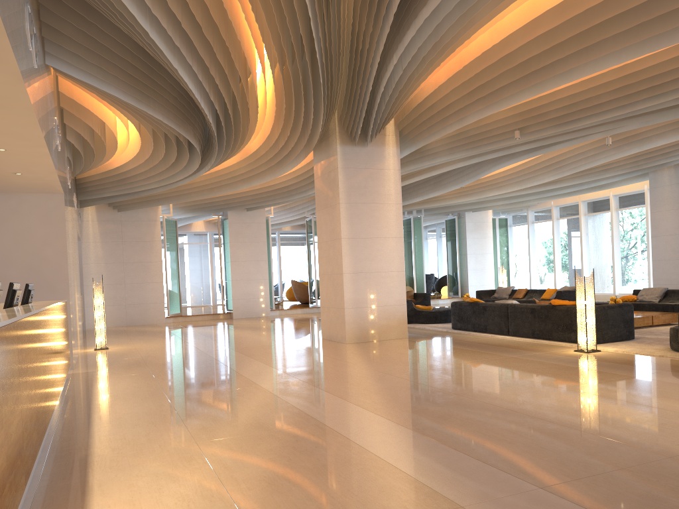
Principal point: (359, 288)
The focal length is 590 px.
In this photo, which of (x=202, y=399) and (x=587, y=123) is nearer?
(x=202, y=399)

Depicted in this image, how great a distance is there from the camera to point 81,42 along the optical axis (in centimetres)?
616

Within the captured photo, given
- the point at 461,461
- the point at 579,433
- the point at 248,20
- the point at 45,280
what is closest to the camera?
the point at 461,461

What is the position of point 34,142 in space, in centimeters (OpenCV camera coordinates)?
(-310, -139, 560)

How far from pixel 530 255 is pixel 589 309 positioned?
15675mm

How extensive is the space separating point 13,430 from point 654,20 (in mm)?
6808

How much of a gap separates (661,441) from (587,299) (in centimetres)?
438

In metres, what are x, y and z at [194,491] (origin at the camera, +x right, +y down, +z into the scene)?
(-0.94, 1.15, 3.34)

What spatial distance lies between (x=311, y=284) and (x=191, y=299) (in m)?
7.59

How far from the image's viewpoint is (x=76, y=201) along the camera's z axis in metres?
13.9

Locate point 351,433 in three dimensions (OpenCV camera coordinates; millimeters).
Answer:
(-66, 1094, 4425)

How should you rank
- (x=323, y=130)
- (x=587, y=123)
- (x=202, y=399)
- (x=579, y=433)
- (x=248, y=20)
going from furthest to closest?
1. (x=323, y=130)
2. (x=587, y=123)
3. (x=248, y=20)
4. (x=202, y=399)
5. (x=579, y=433)

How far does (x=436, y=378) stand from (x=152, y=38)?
4.51 meters

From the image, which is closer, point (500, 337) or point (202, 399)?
point (202, 399)

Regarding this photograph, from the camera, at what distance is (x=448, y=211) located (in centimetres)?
2311

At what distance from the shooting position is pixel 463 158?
12.8m

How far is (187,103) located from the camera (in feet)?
29.1

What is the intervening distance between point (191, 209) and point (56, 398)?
49.7ft

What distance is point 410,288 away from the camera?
22696 millimetres

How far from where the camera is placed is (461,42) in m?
7.09

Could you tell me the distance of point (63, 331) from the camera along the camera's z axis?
6.87 meters

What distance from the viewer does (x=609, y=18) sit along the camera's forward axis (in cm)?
638

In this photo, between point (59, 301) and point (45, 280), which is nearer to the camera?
point (59, 301)
